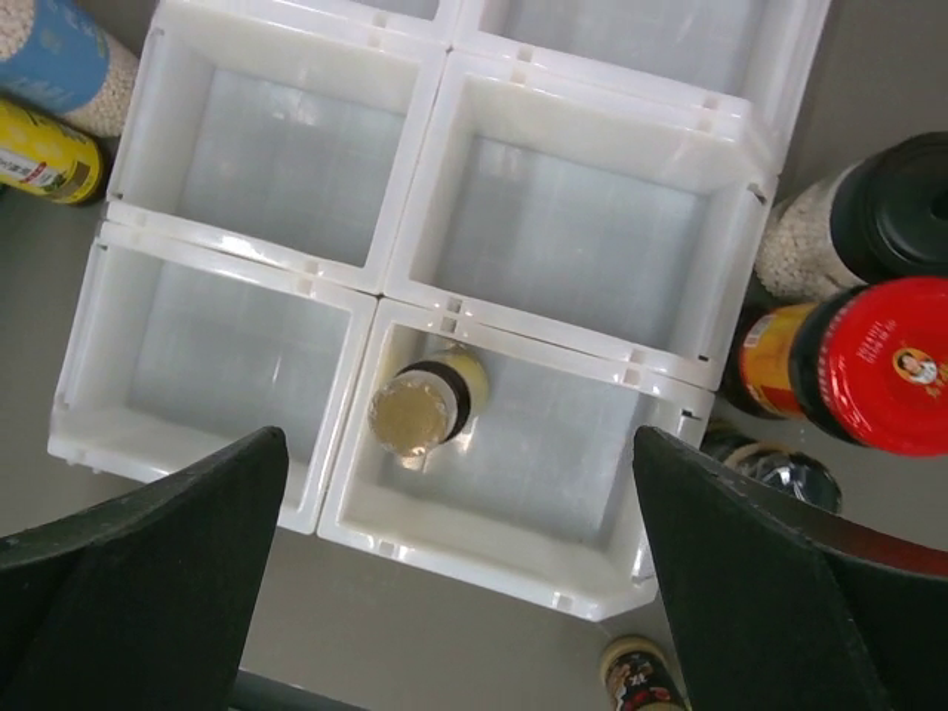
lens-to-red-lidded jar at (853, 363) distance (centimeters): 20.9
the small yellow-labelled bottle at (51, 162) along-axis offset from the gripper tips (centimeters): 20.5
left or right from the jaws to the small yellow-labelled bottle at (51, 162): left
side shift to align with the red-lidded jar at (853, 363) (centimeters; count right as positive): 14.2
